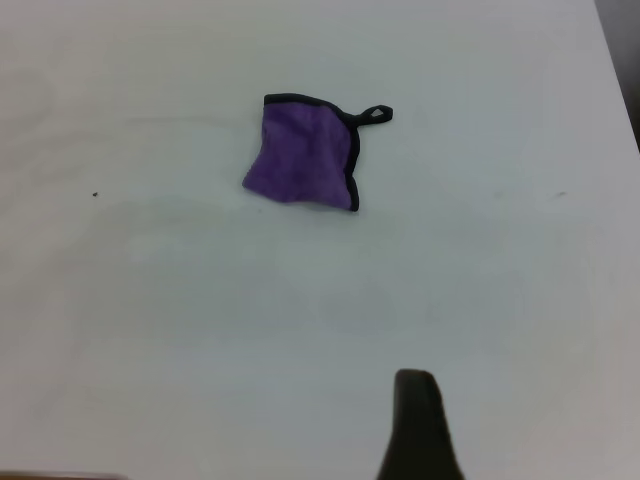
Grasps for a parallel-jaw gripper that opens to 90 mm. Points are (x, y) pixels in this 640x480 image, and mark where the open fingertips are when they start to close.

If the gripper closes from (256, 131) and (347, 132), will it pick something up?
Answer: Yes

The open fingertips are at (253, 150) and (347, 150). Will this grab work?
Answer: Yes

